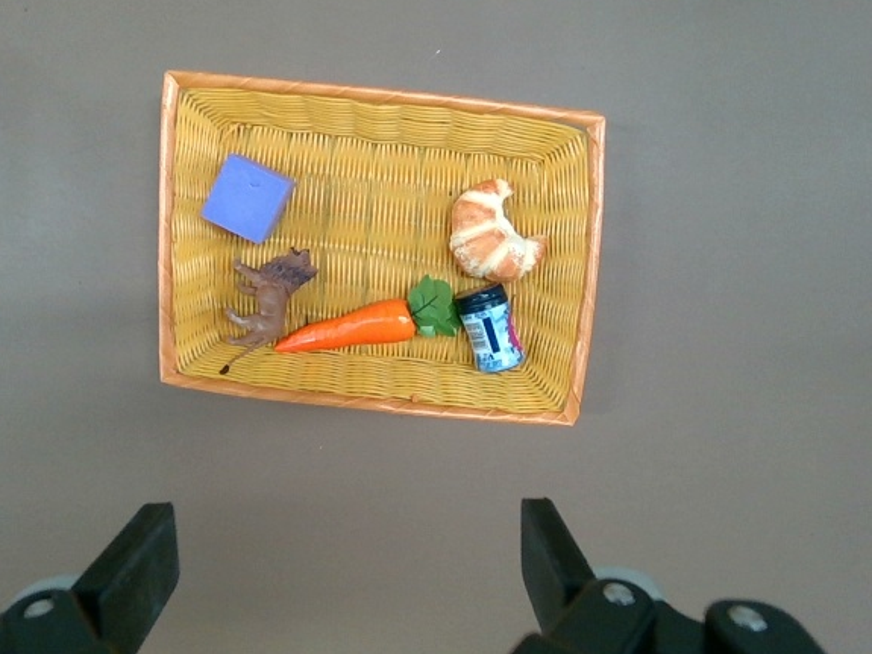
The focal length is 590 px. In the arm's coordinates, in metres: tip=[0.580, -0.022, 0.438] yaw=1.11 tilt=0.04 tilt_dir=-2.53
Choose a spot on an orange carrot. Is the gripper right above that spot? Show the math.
Orange carrot: at (384, 322)
Spot straight below the gripper: (389, 316)
Error right in the image ≈ -0.004 m
Error up in the image ≈ -0.005 m
Image right, in the arm's axes = (cos(yaw), sin(yaw)) = (cos(1.11), sin(1.11)) = (0.445, 0.896)
Image up, in the arm's axes = (-sin(yaw), cos(yaw)) = (-0.896, 0.445)
Move = error right × image right + error up × image up = -0.004 × (0.445, 0.896) + (-0.005) × (-0.896, 0.445) = (0.003, -0.006) m
Target = tip + move = (0.580, -0.022) + (0.003, -0.006) = (0.583, -0.028) m
Length of the move = √(0.003² + (-0.006)²) = 0.007 m
Lined up (within 0.02 m)? 0.007 < 0.02, so yes
